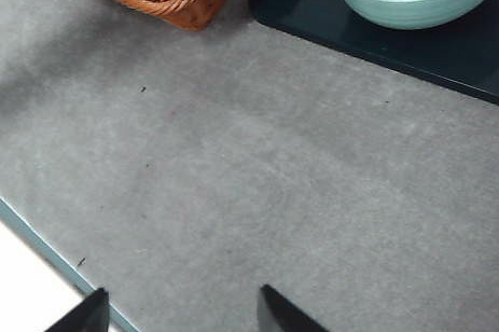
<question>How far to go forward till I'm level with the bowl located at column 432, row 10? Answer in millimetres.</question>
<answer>205 millimetres.</answer>
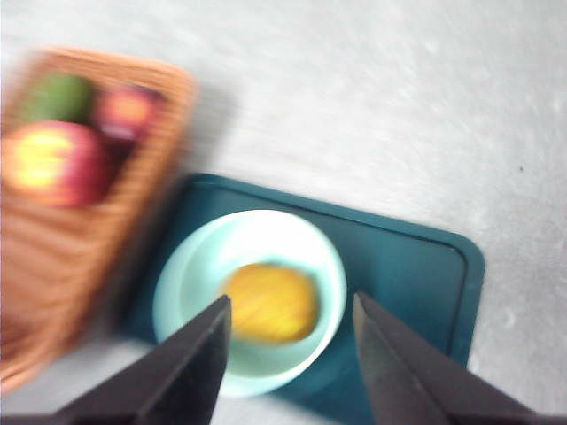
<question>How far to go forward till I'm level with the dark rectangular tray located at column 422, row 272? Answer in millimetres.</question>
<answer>163 millimetres.</answer>
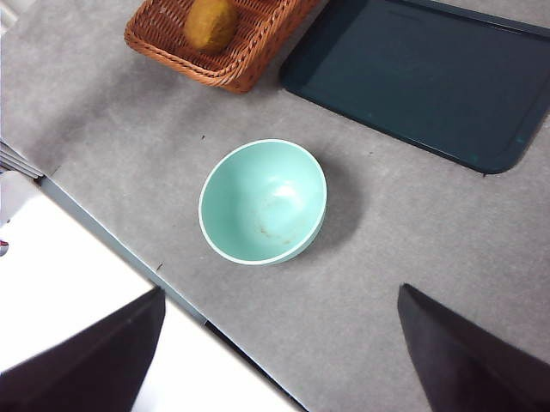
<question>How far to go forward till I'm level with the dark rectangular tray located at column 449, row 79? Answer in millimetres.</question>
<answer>304 millimetres.</answer>
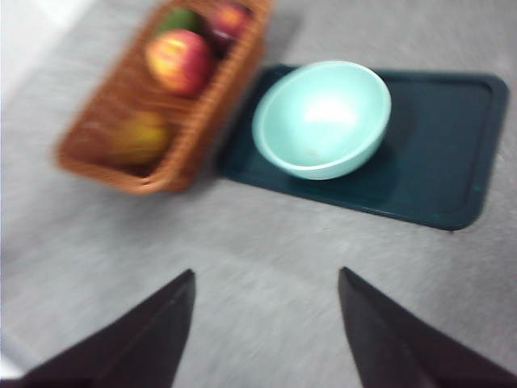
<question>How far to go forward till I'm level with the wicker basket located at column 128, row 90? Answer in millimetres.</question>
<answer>408 millimetres.</answer>
